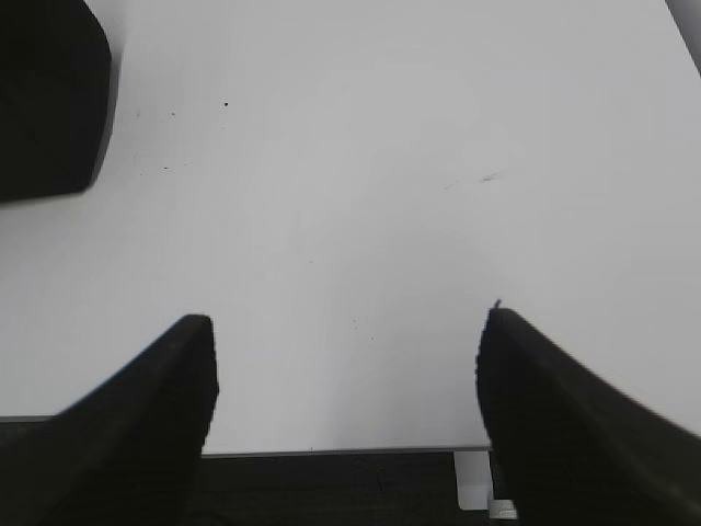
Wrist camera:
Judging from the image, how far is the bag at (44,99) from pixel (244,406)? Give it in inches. 9.9 inches
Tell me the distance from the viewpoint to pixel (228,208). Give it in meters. 0.391 meters
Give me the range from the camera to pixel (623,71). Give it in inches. 16.8 inches
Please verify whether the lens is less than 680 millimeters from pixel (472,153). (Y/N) Y
